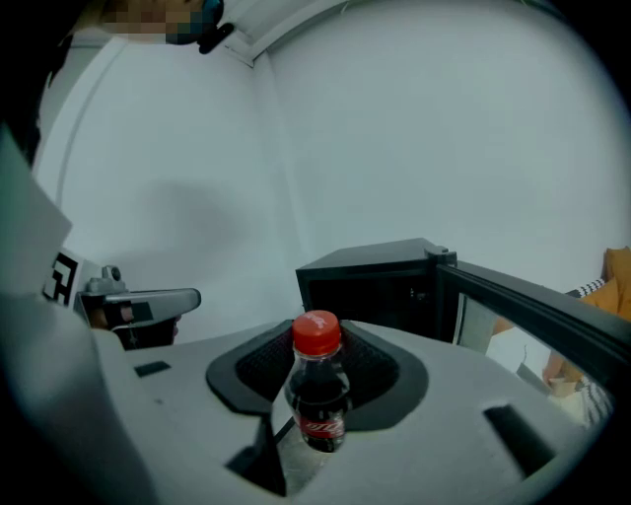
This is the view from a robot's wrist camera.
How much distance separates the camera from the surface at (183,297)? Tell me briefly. Depth: 13.4 cm.
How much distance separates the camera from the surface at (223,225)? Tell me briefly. Depth: 57.0 cm.
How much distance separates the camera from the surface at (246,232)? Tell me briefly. Depth: 66.2 cm.
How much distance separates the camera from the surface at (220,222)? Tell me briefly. Depth: 56.1 cm.
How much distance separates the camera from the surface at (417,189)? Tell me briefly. Depth: 50.8 cm.
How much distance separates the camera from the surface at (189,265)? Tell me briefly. Depth: 44.3 cm.
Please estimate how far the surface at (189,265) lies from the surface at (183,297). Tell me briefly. Around 43.4 cm.
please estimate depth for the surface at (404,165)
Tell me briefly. Somewhere near 51.1 cm.
